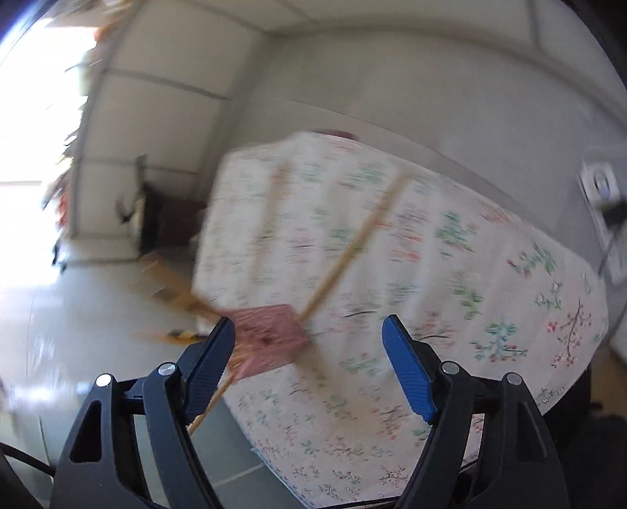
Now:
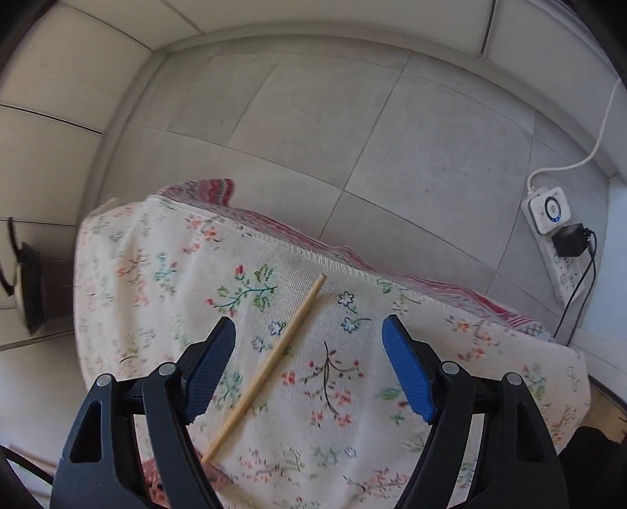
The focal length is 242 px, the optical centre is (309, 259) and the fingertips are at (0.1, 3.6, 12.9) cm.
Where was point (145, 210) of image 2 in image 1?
[296, 140]
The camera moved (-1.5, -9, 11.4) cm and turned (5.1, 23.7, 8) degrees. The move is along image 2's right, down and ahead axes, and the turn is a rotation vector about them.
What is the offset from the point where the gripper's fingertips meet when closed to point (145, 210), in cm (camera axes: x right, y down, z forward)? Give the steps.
Match in image 1: (296, 140)
Lens distortion: too large to triangulate
Depth ≈ 19.4 cm
Right of the camera ≈ -16.2 cm
Down from the camera ≈ -4.8 cm
Offset = (right, down, depth) - fingertips = (-16.2, -4.8, 19.4) - (0.1, 3.6, 12.9) = (-16.3, -8.4, 6.5) cm
If I closed now, would that point be between the fingertips? no
